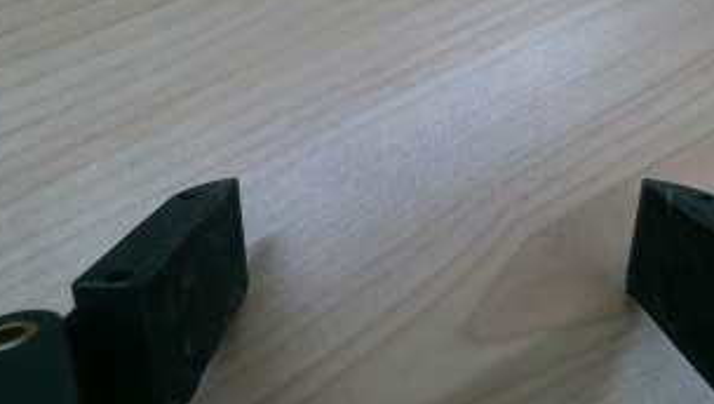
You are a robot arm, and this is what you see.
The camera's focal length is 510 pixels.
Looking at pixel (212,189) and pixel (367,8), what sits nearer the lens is pixel (212,189).
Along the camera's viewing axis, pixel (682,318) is 7.7cm out.
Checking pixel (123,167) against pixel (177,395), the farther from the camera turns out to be pixel (123,167).
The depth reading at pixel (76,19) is 13.1cm.
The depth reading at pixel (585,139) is 11.5cm.
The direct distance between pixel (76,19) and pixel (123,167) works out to 4.6cm.
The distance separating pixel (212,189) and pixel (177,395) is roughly 3.1cm.
